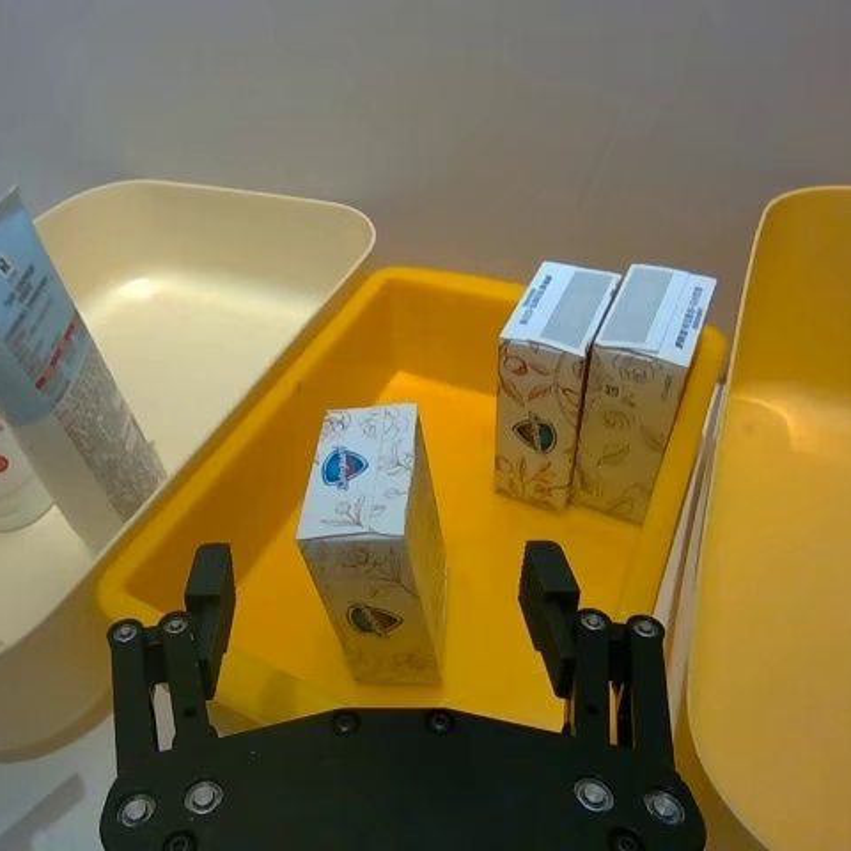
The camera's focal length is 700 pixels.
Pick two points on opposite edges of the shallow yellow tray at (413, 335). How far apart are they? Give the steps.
Physical size ≈ 18.1 cm
Edge pixels: (199, 459), (662, 567)
Size in pixels = sqrt((662 - 199)^2 + (567 - 459)^2) = 475 px
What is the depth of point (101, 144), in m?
0.506
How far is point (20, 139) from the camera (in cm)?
54.2
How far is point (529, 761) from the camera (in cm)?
11.5
